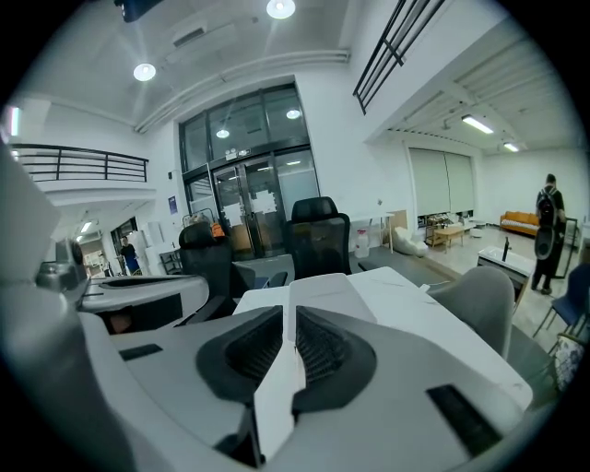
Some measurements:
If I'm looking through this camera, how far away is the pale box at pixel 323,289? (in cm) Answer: Approximately 39.9 centimetres.
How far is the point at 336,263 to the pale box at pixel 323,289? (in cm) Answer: It's about 66.8 centimetres.
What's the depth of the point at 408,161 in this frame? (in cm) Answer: Maybe 246.6 centimetres.
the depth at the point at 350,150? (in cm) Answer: Roughly 252.4 centimetres.
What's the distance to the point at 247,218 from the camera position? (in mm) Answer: The depth is 3195 millimetres.
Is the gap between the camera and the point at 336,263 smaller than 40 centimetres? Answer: no
